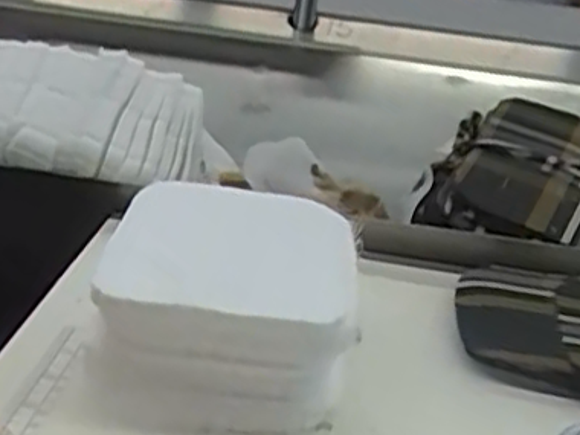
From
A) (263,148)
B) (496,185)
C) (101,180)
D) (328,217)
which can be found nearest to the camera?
(328,217)

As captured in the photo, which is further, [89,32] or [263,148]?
[89,32]

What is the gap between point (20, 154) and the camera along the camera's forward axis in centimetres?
64.2

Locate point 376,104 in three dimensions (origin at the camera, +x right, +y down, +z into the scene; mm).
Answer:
(96, -126, 990)

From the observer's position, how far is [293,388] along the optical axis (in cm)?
42.5

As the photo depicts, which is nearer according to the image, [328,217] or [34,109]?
[328,217]

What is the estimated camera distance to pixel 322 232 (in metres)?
0.501

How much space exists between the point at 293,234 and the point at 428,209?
0.812 feet

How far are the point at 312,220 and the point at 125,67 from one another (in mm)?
279

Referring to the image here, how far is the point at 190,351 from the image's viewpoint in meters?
0.412

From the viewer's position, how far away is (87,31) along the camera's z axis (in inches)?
40.91

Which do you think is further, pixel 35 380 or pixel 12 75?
pixel 12 75

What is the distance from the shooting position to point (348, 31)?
1.132 meters

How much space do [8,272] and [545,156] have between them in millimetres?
429

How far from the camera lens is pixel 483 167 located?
715mm

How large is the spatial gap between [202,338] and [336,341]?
63 millimetres

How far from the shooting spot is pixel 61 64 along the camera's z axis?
2.319 ft

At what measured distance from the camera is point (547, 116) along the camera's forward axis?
29.34 inches

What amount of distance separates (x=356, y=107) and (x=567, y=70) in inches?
11.30

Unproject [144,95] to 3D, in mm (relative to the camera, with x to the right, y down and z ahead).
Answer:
(-115, -97, 697)

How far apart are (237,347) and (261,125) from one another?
62.0 cm

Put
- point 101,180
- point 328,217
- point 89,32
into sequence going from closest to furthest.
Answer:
point 328,217
point 101,180
point 89,32

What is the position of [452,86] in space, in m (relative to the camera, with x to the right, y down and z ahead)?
(0.186, -0.150, 1.014)
